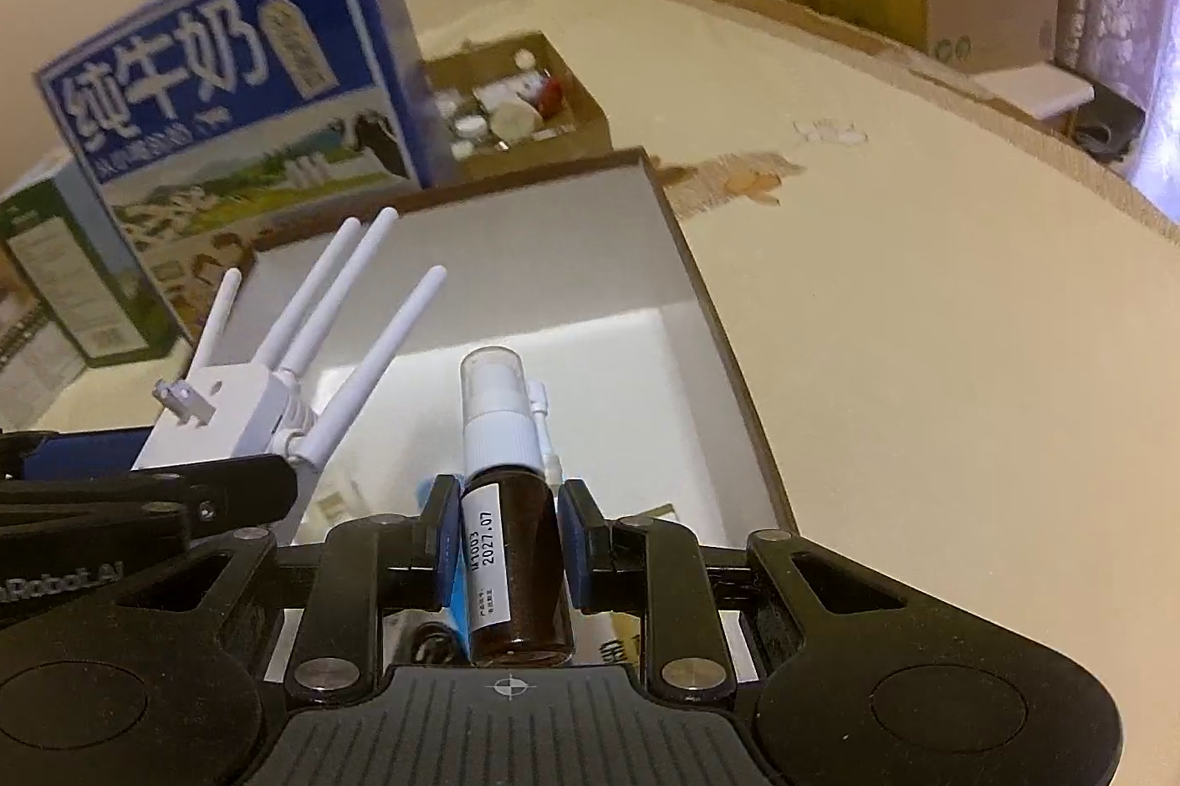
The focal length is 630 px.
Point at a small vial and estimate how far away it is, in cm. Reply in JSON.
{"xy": [513, 548], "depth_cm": 11.6}
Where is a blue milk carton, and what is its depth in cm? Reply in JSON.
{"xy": [262, 94], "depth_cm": 31.0}
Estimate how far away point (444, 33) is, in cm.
103.3
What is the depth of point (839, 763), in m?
0.041
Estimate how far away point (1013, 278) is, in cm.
34.5
